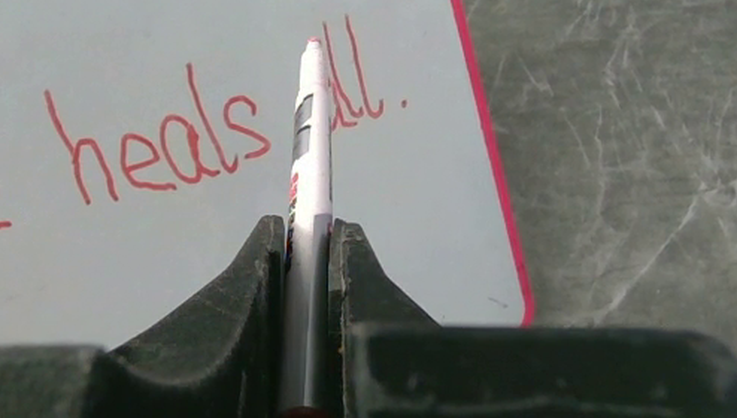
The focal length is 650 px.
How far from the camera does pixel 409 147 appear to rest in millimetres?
372

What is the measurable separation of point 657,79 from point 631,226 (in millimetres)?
159

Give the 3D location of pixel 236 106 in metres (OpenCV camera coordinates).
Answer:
(-0.072, -0.056, 0.346)

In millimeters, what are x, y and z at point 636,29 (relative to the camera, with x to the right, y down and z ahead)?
(253, -171, 610)

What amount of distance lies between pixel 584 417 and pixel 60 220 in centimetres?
35.6

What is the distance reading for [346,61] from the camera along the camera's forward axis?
351 mm

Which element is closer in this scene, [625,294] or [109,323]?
[109,323]

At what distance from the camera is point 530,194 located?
51.8 centimetres

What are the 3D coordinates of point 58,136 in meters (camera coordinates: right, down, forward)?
(-0.163, -0.038, 0.330)

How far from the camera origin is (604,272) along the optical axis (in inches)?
18.73

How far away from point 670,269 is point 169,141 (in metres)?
0.356

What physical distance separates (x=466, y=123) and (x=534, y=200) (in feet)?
0.532

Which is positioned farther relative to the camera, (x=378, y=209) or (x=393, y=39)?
(x=378, y=209)

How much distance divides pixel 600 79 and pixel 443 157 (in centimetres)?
27.1

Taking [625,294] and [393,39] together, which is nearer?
[393,39]

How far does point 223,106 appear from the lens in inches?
13.54

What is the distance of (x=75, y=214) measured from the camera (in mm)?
343

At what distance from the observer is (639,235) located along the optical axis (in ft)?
1.606

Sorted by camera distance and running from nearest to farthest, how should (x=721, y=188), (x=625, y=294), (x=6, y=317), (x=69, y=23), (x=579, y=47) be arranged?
1. (x=69, y=23)
2. (x=6, y=317)
3. (x=625, y=294)
4. (x=721, y=188)
5. (x=579, y=47)

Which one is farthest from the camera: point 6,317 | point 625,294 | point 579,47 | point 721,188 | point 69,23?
point 579,47

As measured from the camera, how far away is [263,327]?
9.9cm

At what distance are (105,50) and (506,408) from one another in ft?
1.105

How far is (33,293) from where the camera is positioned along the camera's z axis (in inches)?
13.76
